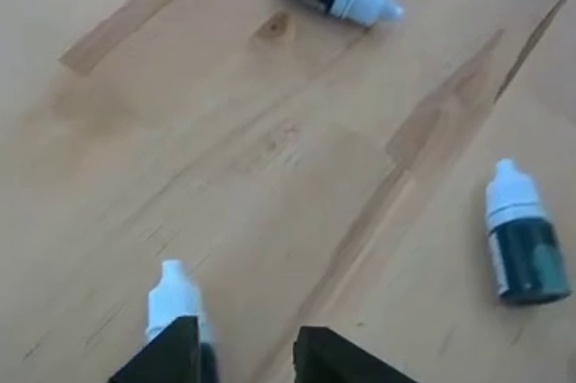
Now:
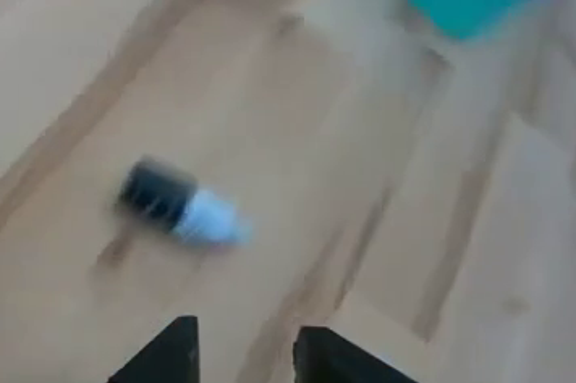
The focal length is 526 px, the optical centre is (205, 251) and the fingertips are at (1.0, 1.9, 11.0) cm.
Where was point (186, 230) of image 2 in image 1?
[340, 10]
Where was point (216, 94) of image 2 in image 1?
out of view
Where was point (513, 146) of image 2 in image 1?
out of view
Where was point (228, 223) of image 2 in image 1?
[383, 5]
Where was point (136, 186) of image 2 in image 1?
out of view
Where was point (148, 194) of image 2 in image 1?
out of view
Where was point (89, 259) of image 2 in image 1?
[248, 33]
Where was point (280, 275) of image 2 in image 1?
[436, 64]
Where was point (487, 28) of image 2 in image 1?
out of view
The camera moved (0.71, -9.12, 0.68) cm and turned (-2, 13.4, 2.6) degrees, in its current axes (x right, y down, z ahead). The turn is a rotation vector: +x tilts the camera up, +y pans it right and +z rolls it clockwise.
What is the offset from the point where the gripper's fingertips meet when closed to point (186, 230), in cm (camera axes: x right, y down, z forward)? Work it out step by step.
In image 1: (340, 10)
Lens distortion: small
With the camera's turn undone = (340, 10) rotated by (2, -13.4, -2.6) degrees = (204, -8)
Disparity in y = -8 - 230 = -238 px
Pixels from centre = -8 - 251 = -259 px
Depth = (focal length × move down - pixels from centre × move ahead) / disparity = (526 × (-9.12) - (-259) × 0.68) / (-238) = (-4797.12 - (-176.12)) / (-238) = -4621 / (-238) = 19.4 cm
Right of the camera = (x - centre x) × depth / focal length = (186 - 205) × 19.4 / 526 = -0.7 cm
Down from the camera = (y - centre y) × depth / focal length = (230 - 251) × 19.4 / 526 = -0.8 cm
Offset = (right, down, depth) - fingertips = (-0.7, -0.8, 19.4) - (1.0, 1.9, 11.0) = (-1.7, -2.7, 8.4) cm
If I closed now, would that point be between the fingertips? no
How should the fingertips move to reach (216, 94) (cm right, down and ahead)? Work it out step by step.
In image 1: out of view, so can't triangulate
Estimated depth ≈ 22.6 cm
Right of the camera = (x - centre x) × depth / focal length = (216 - 205) × 22.6 / 526 = 0.5 cm
Down from the camera = (y - centre y) × depth / focal length = (94 - 251) × 22.6 / 526 = -6.7 cm
Offset = (right, down, depth) - fingertips = (0.5, -6.7, 22.6) - (1.0, 1.9, 11.0) = (-0.5, -8.6, 11.6) cm
If I closed now, would that point be between the fingertips? no
